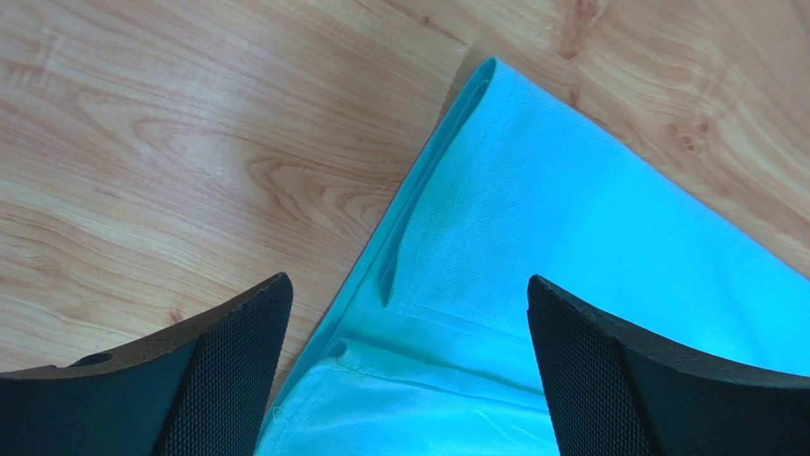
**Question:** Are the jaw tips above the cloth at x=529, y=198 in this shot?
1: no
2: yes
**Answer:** 1

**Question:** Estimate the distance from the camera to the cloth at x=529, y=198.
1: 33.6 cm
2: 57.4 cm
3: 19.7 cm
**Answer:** 3

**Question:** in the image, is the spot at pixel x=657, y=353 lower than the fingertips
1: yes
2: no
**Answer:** 1

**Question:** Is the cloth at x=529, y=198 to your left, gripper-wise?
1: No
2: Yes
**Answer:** 1

